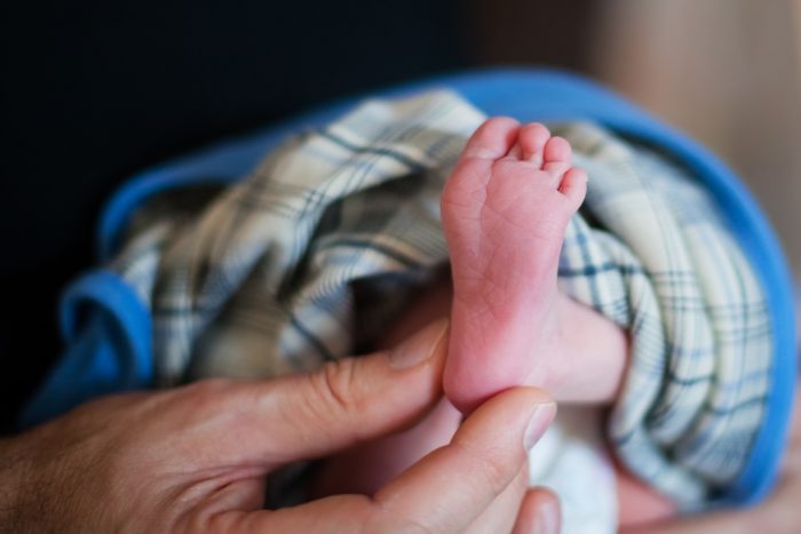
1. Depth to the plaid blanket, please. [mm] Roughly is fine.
Approx. 372 millimetres.
